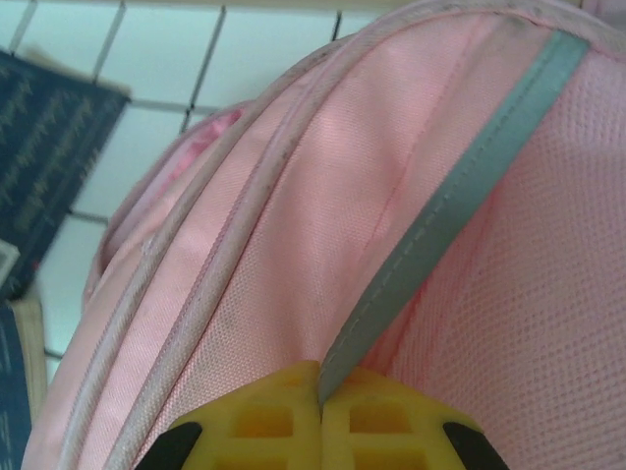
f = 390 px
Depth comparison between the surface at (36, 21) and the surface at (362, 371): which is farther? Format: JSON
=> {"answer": "surface at (36, 21)"}
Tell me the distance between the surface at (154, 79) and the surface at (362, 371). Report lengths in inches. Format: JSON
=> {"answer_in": 12.4}
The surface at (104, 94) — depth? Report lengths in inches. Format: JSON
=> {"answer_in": 12.3}
